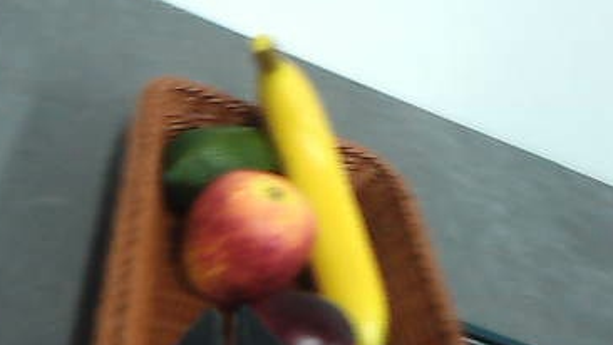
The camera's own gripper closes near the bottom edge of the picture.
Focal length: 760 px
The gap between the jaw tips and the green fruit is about 32.1 cm.
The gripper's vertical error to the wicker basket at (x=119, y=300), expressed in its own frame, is 9.7 cm down.
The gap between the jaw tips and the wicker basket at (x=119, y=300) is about 19.8 cm.
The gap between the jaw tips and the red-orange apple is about 26.2 cm.
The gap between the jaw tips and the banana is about 33.7 cm.
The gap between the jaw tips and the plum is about 22.7 cm.
